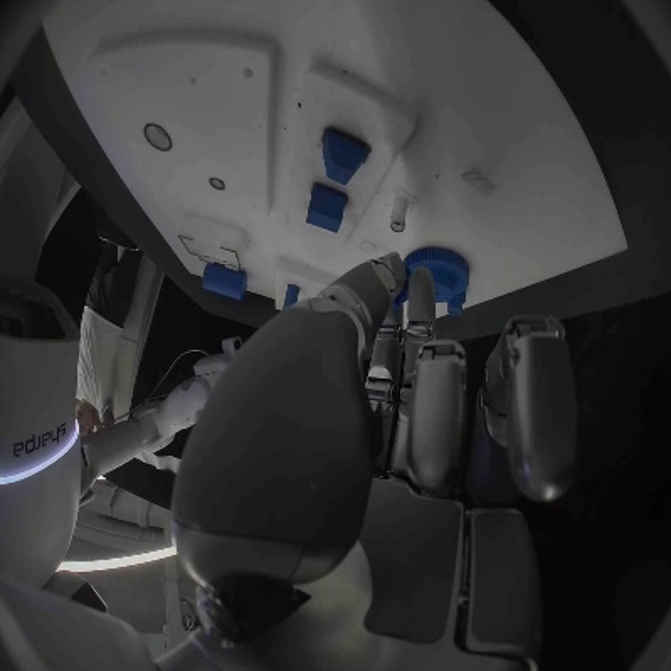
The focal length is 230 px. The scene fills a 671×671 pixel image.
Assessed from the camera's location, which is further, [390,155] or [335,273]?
[335,273]

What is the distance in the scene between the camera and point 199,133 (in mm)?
99

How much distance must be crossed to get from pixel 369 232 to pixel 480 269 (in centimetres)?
9.8

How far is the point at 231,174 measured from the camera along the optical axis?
0.422 ft

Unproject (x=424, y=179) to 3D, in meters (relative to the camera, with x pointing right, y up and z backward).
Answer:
(0.051, 0.073, -0.114)

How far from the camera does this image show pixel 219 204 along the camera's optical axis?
17.3 centimetres

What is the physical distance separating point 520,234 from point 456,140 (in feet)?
0.251

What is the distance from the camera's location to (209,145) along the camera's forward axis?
0.353ft

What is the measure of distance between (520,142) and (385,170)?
0.233 feet

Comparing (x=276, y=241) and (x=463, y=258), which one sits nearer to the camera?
(x=463, y=258)

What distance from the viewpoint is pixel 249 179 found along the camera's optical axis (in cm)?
13.2

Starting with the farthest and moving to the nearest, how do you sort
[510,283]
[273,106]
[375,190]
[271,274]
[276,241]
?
[271,274] > [276,241] > [510,283] > [375,190] > [273,106]

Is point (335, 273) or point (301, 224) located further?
point (335, 273)

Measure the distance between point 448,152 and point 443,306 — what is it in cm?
17.4

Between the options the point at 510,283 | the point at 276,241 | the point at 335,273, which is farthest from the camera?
the point at 335,273

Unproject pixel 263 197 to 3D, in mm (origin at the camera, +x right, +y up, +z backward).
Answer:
(-52, 79, -147)

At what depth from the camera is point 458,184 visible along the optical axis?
107 mm

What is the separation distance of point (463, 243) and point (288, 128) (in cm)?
13.3

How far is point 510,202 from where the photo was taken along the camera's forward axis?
0.334 ft

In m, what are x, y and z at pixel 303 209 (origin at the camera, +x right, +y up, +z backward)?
(-0.023, 0.071, -0.151)

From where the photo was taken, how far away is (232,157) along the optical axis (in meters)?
0.116

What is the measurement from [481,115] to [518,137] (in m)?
0.021

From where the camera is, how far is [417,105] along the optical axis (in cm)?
7.8
